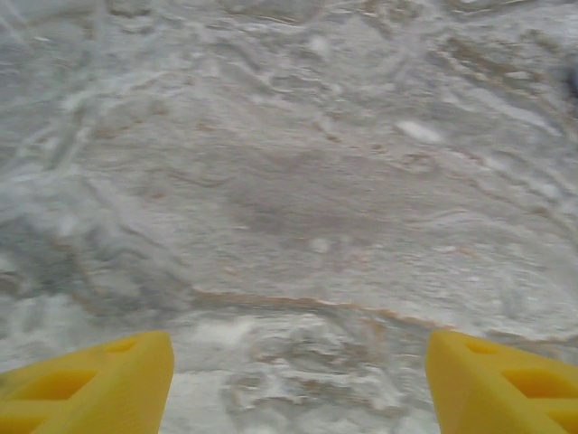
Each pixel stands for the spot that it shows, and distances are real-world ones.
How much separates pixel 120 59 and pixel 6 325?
21.9 cm

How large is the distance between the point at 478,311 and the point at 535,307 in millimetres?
35

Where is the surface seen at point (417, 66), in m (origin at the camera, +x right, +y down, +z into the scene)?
(0.100, -0.121, 0.283)

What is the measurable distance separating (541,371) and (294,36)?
0.976 feet

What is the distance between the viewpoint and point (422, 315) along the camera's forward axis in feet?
0.713

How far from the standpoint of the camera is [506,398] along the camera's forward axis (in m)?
0.061

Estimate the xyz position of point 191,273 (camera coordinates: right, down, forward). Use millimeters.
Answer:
(-67, 37, 233)

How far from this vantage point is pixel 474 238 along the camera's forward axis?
233 millimetres

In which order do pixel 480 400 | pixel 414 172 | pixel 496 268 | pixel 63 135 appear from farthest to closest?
pixel 63 135 > pixel 414 172 > pixel 496 268 > pixel 480 400

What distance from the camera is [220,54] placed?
29.5 cm

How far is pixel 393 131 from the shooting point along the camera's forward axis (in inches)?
10.35

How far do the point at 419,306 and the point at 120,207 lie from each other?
0.213m

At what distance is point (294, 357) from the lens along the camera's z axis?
212mm

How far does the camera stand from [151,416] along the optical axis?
0.274 ft

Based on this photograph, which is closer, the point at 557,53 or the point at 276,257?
the point at 276,257

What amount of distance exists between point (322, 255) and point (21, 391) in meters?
0.183

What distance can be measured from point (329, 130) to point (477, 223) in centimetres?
12.2

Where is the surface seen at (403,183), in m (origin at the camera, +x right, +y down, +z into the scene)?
(0.077, -0.024, 0.248)

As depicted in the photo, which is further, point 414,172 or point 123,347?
point 414,172

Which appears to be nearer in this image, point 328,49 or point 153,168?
point 153,168

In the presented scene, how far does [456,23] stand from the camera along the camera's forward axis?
11.68 inches

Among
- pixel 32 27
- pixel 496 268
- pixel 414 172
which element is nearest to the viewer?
pixel 496 268

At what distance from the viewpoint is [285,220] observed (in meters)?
0.242
